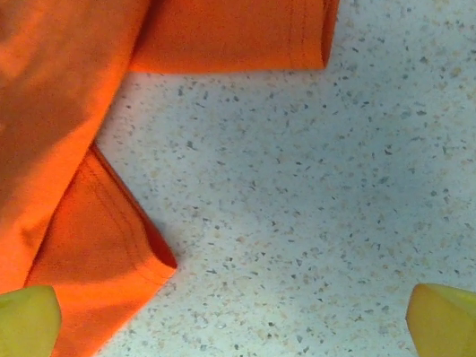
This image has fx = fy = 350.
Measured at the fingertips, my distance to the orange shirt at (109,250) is 5 in.
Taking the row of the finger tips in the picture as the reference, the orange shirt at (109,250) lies above it.
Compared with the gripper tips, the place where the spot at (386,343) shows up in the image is lower.
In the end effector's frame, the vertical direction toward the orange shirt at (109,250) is down.
